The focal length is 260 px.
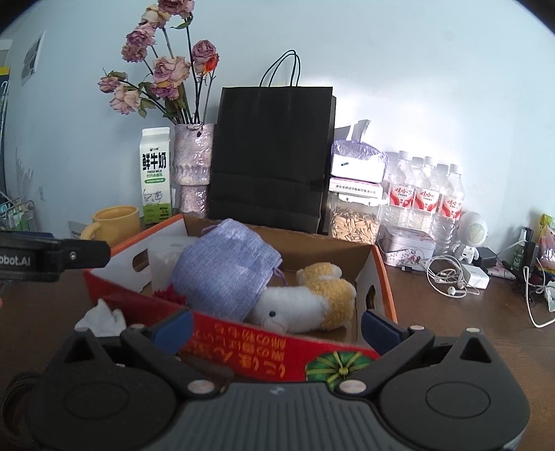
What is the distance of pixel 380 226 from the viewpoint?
514mm

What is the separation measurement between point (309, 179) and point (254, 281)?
0.284 meters

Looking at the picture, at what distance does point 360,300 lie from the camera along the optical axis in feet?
1.106

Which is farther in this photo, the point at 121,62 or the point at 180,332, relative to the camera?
the point at 121,62

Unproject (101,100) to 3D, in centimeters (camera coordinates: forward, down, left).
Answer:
(70.1, -58.3, 68.8)

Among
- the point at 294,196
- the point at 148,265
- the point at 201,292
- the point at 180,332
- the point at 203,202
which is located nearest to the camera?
the point at 180,332

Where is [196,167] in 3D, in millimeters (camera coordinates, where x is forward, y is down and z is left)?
(556, -191, 189)

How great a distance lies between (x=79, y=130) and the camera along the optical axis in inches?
30.99

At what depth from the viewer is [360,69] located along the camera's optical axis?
46.7cm

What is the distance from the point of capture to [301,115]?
0.456 m

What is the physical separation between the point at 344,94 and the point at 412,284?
0.437 m

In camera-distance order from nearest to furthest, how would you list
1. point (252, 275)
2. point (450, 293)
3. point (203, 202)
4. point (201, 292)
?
point (201, 292), point (252, 275), point (450, 293), point (203, 202)

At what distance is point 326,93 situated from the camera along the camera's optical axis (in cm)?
41.5

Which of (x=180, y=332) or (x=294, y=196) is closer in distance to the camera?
(x=180, y=332)

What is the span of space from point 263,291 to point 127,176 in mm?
782

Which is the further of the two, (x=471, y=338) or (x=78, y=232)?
(x=78, y=232)

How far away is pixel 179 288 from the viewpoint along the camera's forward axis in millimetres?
265

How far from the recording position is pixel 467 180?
1.575 feet

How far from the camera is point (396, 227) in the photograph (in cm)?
51.1

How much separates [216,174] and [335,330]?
432 millimetres

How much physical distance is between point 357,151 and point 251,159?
220 mm

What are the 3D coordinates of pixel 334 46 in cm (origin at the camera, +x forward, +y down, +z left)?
(45.9, -48.1, -13.4)

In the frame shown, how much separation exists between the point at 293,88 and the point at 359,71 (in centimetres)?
18.1
